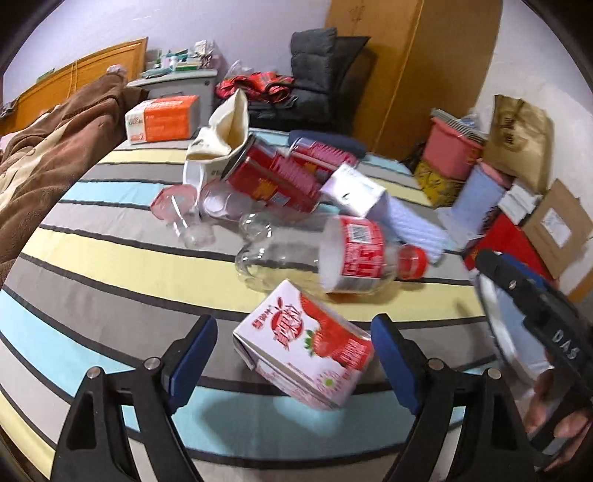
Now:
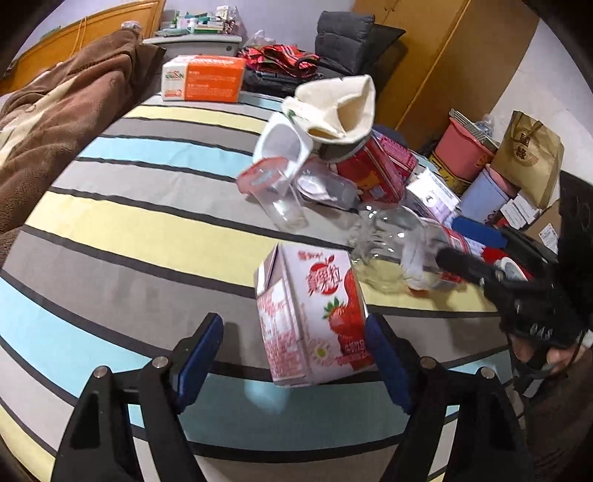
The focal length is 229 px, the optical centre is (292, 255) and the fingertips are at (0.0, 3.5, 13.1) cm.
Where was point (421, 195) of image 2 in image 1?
[335, 193]
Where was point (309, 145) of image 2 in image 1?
[203, 169]
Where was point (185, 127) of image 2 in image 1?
[141, 167]
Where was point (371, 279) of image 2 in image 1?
[260, 287]
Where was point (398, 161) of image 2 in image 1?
[332, 165]
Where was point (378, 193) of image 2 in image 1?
[281, 200]
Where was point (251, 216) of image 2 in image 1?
[166, 238]
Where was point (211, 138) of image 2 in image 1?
[157, 175]
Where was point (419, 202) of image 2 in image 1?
[333, 200]
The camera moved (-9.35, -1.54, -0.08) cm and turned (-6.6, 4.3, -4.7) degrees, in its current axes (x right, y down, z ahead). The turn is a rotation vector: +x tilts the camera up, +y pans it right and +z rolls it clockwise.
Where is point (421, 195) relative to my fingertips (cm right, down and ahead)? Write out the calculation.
In image 1: (335, 193)
Lens distortion: too large to triangulate
Depth ≈ 18.8 cm
Right of the camera ≈ 12.2 cm
Down from the camera ≈ -5.8 cm
From the fingertips = (right, down, depth) - fingertips = (12.2, -5.8, 18.8) - (0.0, 3.5, 13.1) = (12.2, -9.3, 5.7) cm
Between the fingers? no
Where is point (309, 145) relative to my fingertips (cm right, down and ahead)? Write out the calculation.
In image 1: (203, 169)
Lens distortion: too large to triangulate
Depth ≈ 15.8 cm
Right of the camera ≈ 1.2 cm
Down from the camera ≈ -8.3 cm
From the fingertips = (right, down, depth) - fingertips = (1.2, -8.3, 15.8) - (0.0, 3.5, 13.1) = (1.2, -11.8, 2.7) cm
Between the fingers? no
